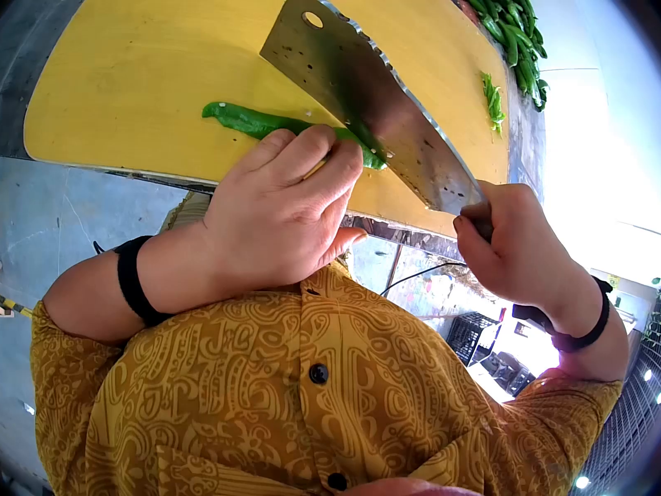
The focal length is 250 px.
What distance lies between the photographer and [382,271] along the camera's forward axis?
126.9cm

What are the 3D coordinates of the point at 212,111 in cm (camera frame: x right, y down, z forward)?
(-7.5, -9.0, 13.4)

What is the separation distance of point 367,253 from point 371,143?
1022mm

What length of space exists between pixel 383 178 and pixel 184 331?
192 millimetres

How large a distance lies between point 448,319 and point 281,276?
6.450 feet

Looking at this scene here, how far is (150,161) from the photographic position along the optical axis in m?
0.13

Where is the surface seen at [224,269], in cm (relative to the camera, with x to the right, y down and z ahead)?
(-6.6, 1.4, 14.8)

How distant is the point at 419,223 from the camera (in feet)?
0.81

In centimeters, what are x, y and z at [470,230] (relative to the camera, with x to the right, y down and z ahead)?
(9.9, -1.2, 16.0)

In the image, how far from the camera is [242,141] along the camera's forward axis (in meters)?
0.15

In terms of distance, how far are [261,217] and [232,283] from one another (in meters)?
0.05

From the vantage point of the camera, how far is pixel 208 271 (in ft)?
0.48

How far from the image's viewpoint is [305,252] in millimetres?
153

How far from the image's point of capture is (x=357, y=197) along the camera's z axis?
0.680 feet

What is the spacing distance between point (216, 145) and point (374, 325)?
163mm

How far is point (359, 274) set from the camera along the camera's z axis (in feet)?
4.00

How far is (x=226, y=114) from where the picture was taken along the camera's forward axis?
139mm
